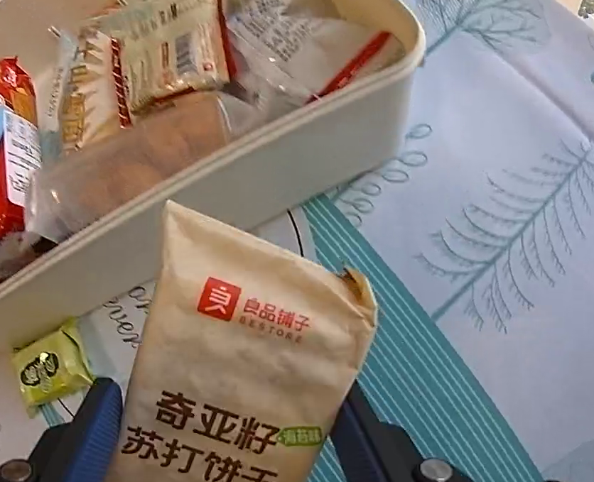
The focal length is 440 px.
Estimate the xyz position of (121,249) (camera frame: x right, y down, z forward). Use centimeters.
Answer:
(-7.8, 0.3, 18.4)

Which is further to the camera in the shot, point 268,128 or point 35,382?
point 35,382

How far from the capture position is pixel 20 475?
0.205 ft

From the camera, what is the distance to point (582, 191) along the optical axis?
0.669ft

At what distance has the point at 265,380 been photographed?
10.4 cm

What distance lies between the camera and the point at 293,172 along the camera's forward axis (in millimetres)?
193

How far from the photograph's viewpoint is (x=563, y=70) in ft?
0.728

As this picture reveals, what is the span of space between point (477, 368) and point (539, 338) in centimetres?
3.7

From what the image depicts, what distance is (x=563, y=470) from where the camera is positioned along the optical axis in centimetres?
17.1

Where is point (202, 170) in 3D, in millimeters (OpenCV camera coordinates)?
(-34, -26, 156)

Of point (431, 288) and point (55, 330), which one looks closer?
point (431, 288)

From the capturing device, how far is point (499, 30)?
9.34 inches

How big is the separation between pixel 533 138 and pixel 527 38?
76 millimetres

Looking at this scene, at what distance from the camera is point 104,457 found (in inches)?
3.46

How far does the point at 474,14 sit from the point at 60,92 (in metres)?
0.274

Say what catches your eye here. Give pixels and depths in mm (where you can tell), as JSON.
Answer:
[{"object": "tan cracker pack", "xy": [236, 394], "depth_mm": 103}, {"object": "small yellow-green packet", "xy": [49, 364], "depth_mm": 230}, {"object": "white bin", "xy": [194, 202]}, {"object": "round table", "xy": [578, 223], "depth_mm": 201}]

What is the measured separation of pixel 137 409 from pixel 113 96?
0.654 feet
